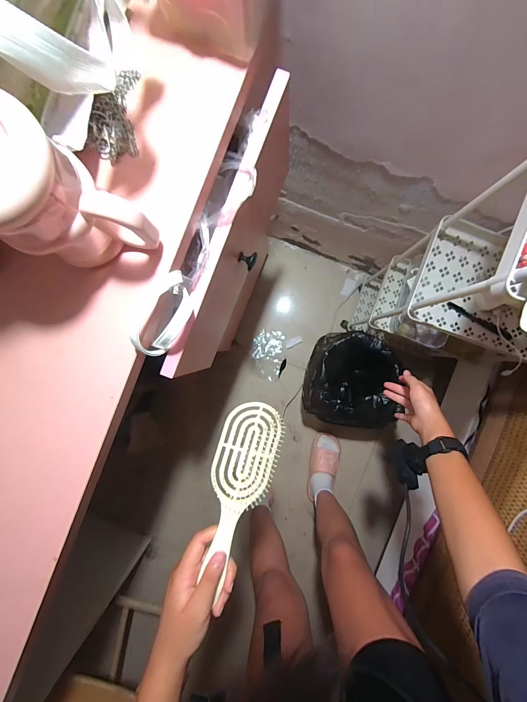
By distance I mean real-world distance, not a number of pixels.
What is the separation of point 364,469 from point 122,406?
3.040ft

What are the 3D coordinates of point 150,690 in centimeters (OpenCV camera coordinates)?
(-10.4, 31.6, 26.8)

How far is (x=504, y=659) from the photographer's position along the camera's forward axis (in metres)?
0.206

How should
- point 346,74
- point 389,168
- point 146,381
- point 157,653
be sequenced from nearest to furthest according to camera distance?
point 157,653, point 346,74, point 389,168, point 146,381

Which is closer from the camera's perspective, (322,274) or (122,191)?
(122,191)

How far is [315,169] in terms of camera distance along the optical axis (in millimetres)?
582

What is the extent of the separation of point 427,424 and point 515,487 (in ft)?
0.985

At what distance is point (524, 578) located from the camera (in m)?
0.249

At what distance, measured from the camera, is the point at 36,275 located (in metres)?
0.341

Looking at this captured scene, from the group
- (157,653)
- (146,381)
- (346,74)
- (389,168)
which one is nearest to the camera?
(157,653)

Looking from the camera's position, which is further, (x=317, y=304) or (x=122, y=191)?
(x=317, y=304)

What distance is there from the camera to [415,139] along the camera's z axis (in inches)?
17.13

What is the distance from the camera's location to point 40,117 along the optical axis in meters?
0.279

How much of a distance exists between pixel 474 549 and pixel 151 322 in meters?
0.424

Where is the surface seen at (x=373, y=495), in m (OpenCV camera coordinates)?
(0.389, 0.512, 0.985)

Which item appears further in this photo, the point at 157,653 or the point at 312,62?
the point at 312,62

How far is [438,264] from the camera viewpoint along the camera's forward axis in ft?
1.766

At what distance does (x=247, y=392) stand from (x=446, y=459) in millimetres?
745

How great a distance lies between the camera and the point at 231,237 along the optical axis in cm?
36.0

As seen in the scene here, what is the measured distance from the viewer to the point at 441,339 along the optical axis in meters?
0.644

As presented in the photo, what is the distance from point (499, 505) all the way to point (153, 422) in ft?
3.227

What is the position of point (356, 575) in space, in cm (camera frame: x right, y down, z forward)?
(17.3, 41.8, 51.8)

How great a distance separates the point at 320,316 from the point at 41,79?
89.6cm
